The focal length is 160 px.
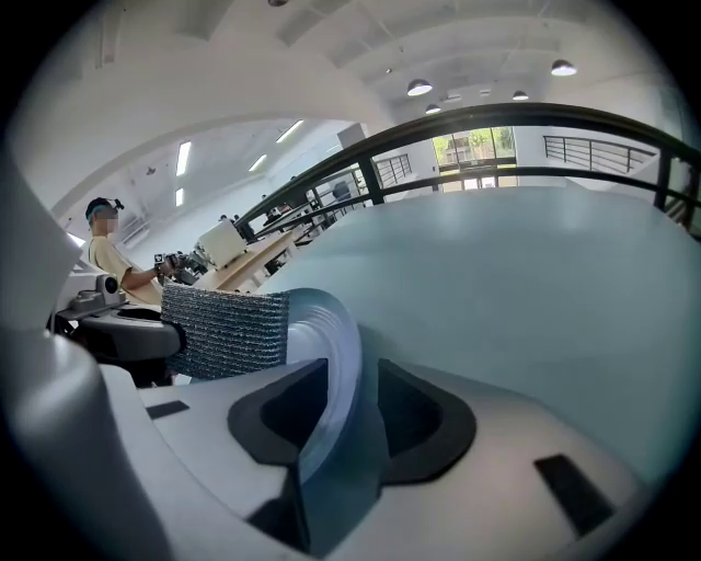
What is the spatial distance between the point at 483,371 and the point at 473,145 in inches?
262.90

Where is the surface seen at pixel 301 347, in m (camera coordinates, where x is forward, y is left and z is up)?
(0.184, 0.061, -0.081)

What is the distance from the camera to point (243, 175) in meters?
4.857

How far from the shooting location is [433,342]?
141 millimetres

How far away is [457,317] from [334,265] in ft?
0.807

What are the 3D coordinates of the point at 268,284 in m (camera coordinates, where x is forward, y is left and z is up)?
(0.393, 0.213, -0.011)

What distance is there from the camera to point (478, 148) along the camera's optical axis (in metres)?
3.635

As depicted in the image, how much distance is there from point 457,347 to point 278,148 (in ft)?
23.247

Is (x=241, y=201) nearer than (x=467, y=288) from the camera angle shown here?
No

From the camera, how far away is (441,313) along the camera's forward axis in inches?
6.34

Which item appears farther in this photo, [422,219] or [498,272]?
[422,219]

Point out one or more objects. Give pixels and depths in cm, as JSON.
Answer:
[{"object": "scrubber", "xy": [225, 330], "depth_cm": 11.6}]

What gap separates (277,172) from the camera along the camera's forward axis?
18.307 ft

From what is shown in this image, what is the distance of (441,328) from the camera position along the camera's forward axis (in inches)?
5.86

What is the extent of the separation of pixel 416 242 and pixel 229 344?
1.018 ft

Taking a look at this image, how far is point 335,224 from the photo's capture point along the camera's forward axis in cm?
61.2

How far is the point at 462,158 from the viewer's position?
4.099 metres

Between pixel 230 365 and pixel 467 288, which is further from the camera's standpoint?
pixel 467 288
